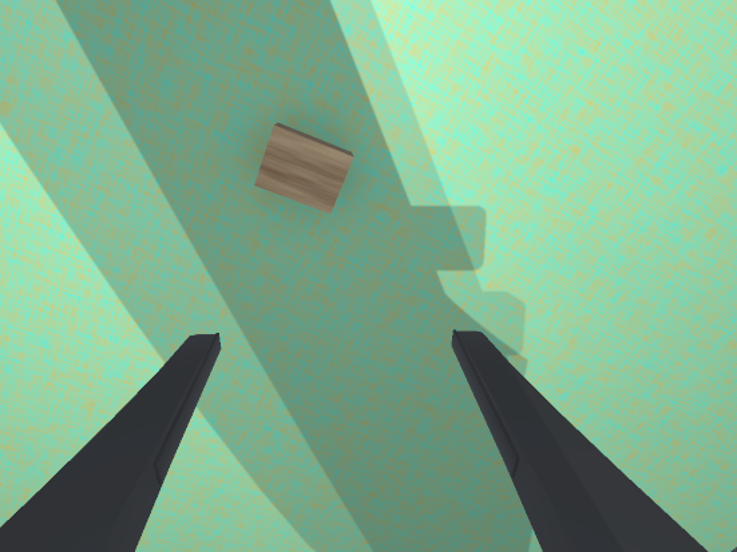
From the current fingertip position, the block is reached by moving 1.6 cm left, 2.4 cm up and 11.4 cm forward.
For the fingers to point right at the point at 722,154, the wrist-cam view says move up.
Depth-wise, along the approach, the point at 722,154 lies in front of the fingers by 13.6 cm.
Relative to the gripper, the point at 434,189 is on the right.
Relative to the gripper, the point at 722,154 is on the right.
To bring the jaws onto the point at 434,189 vertically in the wrist view, the gripper should travel 0.8 cm up.
